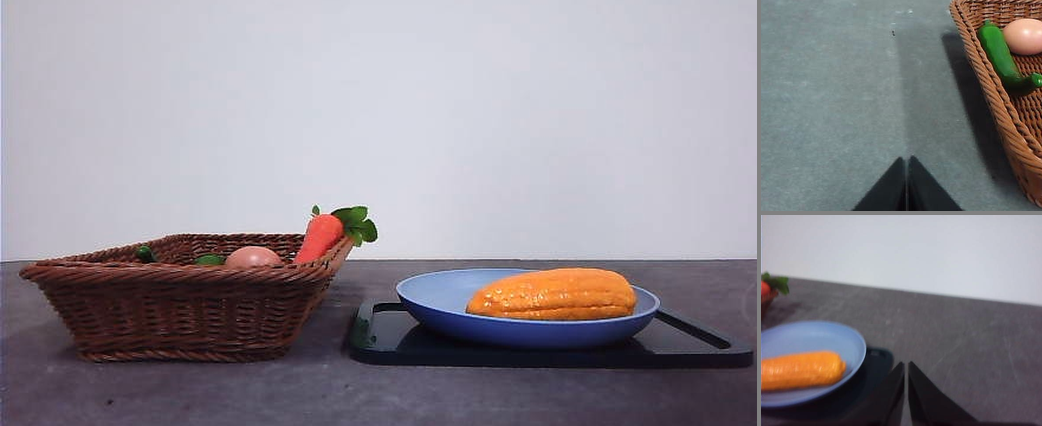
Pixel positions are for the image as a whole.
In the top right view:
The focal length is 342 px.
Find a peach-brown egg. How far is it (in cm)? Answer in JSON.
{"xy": [1028, 35], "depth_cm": 40.2}
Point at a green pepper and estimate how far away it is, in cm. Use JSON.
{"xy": [1003, 56], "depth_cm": 36.4}
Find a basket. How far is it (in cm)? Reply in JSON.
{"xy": [1015, 129], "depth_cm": 23.0}
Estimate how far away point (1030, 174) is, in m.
0.22
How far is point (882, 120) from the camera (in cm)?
33.0
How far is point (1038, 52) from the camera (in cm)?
41.3
